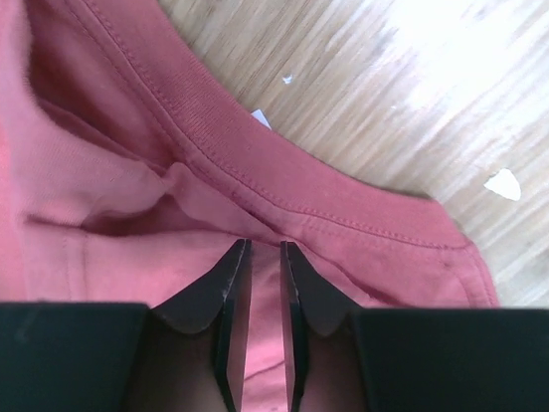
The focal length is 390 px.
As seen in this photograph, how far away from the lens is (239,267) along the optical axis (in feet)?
0.39

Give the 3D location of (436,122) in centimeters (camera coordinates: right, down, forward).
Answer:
(5.7, -2.9, 13.8)

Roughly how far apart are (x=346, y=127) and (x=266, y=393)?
5.20 inches

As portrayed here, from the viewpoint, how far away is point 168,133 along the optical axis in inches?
5.61

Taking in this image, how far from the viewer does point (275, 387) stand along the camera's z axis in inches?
7.36

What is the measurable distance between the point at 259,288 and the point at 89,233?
0.224 feet

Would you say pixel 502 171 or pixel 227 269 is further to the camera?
pixel 502 171

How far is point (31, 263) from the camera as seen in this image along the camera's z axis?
143 millimetres

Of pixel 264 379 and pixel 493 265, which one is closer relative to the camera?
pixel 493 265

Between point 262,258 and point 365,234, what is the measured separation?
0.04 metres

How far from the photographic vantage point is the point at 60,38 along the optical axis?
132mm

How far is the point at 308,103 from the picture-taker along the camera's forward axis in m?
0.14

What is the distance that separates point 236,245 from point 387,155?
2.53 inches

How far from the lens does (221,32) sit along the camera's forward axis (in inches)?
5.14

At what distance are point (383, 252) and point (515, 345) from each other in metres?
0.12

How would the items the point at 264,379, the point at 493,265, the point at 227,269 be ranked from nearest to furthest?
the point at 227,269, the point at 493,265, the point at 264,379

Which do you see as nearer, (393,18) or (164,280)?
(393,18)

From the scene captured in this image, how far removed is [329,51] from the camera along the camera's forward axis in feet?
0.43

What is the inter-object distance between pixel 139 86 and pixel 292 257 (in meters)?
0.08

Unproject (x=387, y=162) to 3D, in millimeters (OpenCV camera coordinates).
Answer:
(42, -16, 145)

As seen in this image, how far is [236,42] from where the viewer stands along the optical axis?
13.1 cm

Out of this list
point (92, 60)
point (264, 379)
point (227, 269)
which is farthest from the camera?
point (264, 379)

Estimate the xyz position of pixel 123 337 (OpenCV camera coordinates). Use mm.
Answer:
(-14, 12, 36)
